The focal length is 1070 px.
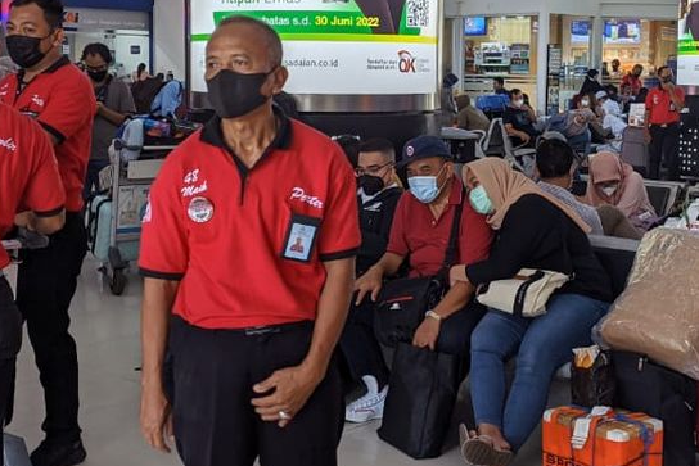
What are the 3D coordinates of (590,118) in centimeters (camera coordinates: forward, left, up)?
(1242, -281, 134)

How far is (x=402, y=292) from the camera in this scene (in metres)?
4.59

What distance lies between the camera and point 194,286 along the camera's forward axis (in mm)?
2391

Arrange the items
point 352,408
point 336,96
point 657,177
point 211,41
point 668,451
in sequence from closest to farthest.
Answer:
point 211,41 → point 668,451 → point 352,408 → point 336,96 → point 657,177

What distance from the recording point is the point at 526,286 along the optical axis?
13.8 ft

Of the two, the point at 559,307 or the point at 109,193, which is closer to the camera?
the point at 559,307

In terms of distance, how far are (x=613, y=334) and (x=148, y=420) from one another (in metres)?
2.23

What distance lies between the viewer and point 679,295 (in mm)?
4118

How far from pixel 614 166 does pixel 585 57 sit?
1982 centimetres

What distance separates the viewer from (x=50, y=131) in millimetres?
3911

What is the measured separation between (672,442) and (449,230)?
4.12 ft

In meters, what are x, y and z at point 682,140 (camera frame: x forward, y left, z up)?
(12.06, -3.78, 1.05)

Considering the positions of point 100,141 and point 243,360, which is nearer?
point 243,360

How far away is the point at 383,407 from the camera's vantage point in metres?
4.76

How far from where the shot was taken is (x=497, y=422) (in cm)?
423

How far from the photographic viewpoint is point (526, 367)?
164 inches

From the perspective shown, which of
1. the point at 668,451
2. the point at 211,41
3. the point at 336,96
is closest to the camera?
the point at 211,41

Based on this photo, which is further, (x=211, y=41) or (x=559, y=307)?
(x=559, y=307)

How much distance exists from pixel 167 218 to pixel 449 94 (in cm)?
945

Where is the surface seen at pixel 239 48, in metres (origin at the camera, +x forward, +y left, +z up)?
(2.31, 0.24, 0.40)

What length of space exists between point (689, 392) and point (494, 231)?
38.5 inches

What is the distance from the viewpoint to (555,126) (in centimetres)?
1220

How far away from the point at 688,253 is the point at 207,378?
2.49 m
